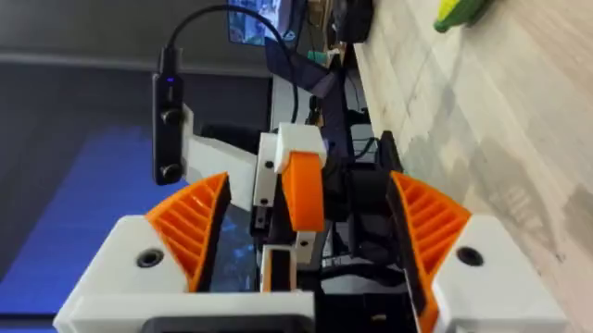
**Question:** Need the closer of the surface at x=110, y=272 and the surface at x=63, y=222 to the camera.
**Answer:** the surface at x=110, y=272

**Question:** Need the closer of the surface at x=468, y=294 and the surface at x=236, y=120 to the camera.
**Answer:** the surface at x=468, y=294

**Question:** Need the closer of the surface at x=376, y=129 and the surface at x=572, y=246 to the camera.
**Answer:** the surface at x=572, y=246

